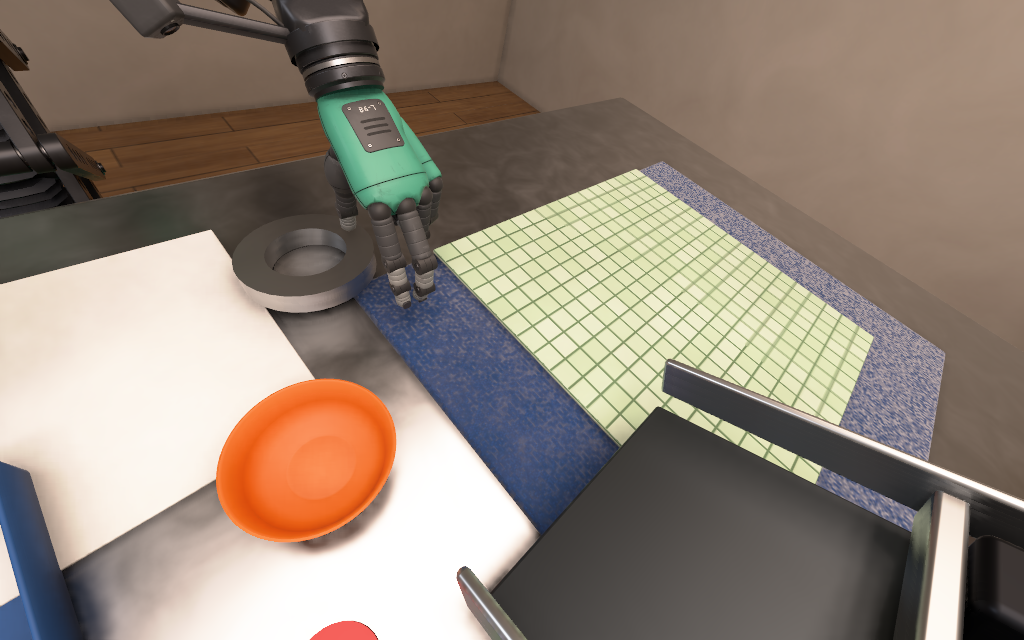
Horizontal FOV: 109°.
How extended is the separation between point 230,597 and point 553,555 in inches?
8.16

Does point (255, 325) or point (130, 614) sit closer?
point (130, 614)

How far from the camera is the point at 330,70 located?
0.861 feet

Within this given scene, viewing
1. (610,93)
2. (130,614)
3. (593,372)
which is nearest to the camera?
(130,614)

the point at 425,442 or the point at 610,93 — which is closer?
the point at 425,442

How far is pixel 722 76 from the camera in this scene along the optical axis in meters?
1.815

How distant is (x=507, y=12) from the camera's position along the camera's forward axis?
8.161 ft

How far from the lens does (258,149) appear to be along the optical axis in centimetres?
172.0

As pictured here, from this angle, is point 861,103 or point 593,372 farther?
point 861,103

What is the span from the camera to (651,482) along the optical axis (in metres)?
0.257

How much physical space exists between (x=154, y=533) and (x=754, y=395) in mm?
412

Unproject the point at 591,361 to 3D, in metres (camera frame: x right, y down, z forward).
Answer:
(0.084, 0.044, 0.390)

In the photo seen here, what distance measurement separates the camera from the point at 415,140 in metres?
0.311

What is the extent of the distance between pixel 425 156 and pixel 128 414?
0.303m

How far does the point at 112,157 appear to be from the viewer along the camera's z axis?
1488mm

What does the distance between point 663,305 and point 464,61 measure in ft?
9.017

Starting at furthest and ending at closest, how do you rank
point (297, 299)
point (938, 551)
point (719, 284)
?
point (719, 284), point (297, 299), point (938, 551)

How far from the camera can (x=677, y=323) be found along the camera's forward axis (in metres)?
0.455

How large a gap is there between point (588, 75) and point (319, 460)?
2.660 meters

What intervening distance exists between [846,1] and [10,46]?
244.1cm

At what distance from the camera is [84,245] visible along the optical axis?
35.7 cm

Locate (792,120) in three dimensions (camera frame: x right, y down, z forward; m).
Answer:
(1.292, -0.919, 1.699)

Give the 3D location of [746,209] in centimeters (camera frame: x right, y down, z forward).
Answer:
(45.9, -21.6, 72.2)
